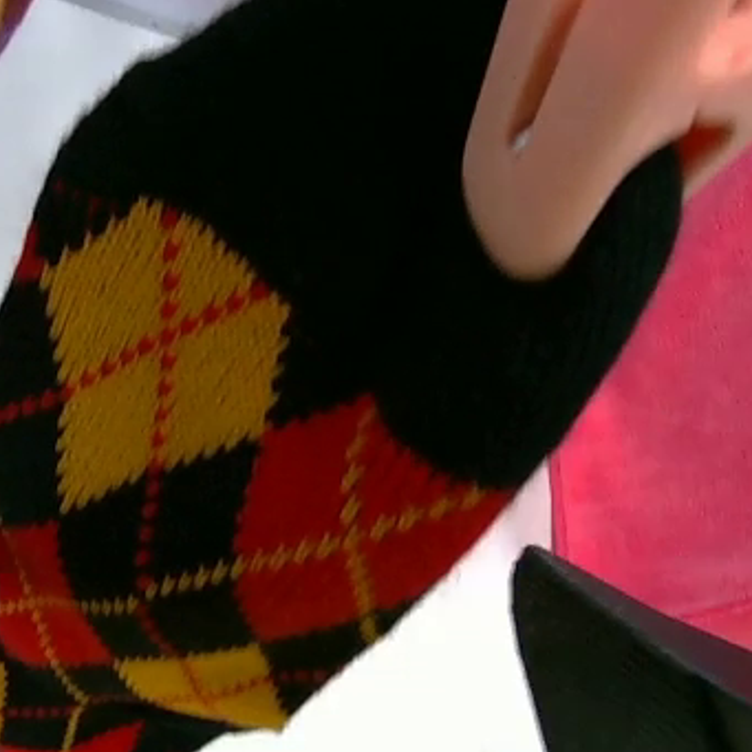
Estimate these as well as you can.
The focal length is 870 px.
Which direction of camera yaw, right or left, would bring the pink clip peg at pixel [600, 93] closer to the middle of the image?
=> Right.
If this picture were rotated 90 degrees counterclockwise, which of the dark argyle sock at pixel [226, 402] or the pink clip peg at pixel [600, 93] would be further left?
=> The pink clip peg.
If the two objects were actually the same size, which would look smaller in the image, the pink clip peg at pixel [600, 93] or the dark argyle sock at pixel [226, 402]?
=> The dark argyle sock.
Would pulling the dark argyle sock at pixel [226, 402] to the right bring it closer to the centre of the photo?
=> Yes.
Reading the photo as a north-up map, which of the dark argyle sock at pixel [226, 402] or the pink clip peg at pixel [600, 93] would you reach first when walking in from its northern edge?
=> The pink clip peg.
Would it be false to say the pink clip peg at pixel [600, 93] is to the right of the dark argyle sock at pixel [226, 402] from the camera's view?
=> No.
